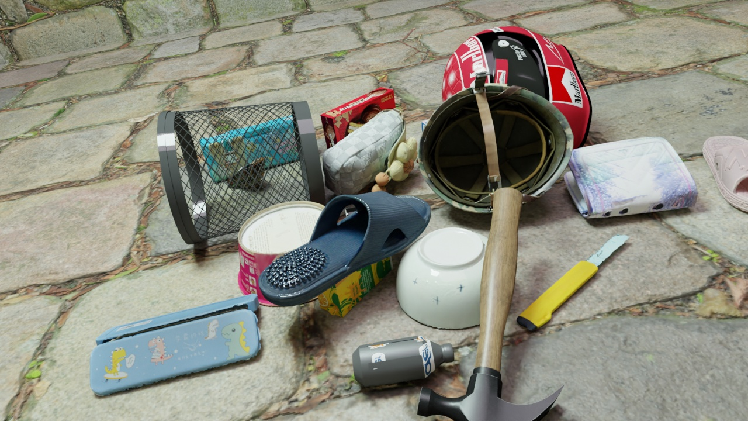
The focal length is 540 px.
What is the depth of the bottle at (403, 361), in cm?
59.1
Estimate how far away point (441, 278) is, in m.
0.657
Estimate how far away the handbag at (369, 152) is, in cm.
94.6
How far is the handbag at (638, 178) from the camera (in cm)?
81.5
